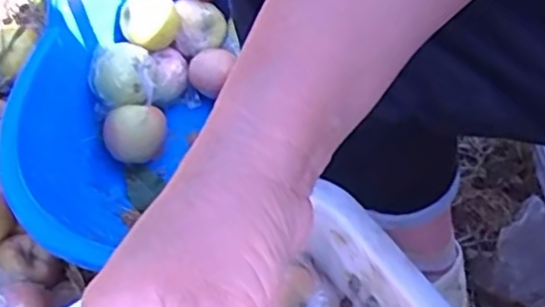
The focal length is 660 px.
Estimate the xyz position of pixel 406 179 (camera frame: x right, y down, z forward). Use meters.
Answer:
(0.102, 0.020, 0.507)

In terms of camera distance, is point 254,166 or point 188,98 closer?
point 254,166

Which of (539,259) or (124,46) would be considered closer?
(539,259)

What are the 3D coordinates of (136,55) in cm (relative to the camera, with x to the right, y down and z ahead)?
(-15.5, -11.1, 74.0)

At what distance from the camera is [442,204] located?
521 mm

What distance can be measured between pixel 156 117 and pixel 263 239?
0.523 m

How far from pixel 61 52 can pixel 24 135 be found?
11.3 centimetres

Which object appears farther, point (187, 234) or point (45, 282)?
point (45, 282)

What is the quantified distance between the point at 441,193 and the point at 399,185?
1.42 inches

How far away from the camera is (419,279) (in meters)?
0.367

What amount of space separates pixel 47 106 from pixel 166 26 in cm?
18.3

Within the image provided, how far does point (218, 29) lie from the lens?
809 millimetres

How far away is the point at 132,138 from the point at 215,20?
0.632 feet

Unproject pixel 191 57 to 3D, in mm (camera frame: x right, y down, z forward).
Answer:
(-99, -118, 801)

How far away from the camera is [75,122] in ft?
2.333

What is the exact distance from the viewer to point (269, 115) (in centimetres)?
23.7

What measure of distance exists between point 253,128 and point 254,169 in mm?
17

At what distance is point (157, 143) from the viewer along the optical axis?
2.415ft

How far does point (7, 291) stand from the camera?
58.3 cm

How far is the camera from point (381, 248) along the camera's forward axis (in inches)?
14.91

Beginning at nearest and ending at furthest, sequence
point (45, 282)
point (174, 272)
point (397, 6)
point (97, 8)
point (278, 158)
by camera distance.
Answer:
point (174, 272), point (278, 158), point (397, 6), point (45, 282), point (97, 8)

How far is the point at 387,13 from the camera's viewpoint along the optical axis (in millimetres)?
260

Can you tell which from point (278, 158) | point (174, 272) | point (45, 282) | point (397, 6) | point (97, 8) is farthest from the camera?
point (97, 8)
